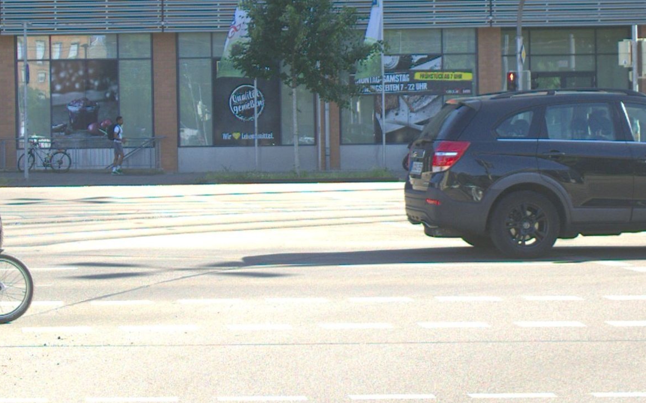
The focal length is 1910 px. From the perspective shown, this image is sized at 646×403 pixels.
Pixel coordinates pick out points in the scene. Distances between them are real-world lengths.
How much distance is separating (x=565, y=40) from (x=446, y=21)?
5071mm

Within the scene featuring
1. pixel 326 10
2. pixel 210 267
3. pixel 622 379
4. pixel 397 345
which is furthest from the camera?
pixel 326 10

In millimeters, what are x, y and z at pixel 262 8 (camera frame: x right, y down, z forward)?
(-1693, -5372, 53230)

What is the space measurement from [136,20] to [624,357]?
51.3m

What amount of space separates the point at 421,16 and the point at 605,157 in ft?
142

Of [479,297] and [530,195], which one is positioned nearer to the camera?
[479,297]

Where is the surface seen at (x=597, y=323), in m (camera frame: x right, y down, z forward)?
(1.98, 0.87, 13.89)

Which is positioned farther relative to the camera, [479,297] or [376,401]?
[479,297]

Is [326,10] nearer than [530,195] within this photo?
No

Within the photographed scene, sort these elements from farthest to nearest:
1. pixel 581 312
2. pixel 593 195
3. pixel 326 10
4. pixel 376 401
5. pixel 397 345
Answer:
pixel 326 10, pixel 593 195, pixel 581 312, pixel 397 345, pixel 376 401

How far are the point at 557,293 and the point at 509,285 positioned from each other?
57cm

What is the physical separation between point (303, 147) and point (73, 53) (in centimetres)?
824

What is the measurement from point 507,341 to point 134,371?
2.80 m

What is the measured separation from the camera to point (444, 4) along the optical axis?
62.3 m

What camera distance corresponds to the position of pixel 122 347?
40.5 feet

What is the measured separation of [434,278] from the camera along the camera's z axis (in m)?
17.2

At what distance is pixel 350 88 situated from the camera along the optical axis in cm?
5489

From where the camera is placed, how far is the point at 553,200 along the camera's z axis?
1945cm

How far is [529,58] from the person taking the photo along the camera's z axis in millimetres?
65148

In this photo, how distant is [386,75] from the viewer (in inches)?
2482

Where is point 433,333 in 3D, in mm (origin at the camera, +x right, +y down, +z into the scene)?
(760, 903, 13202)

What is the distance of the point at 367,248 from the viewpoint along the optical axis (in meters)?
20.9

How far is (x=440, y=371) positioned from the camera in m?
11.6
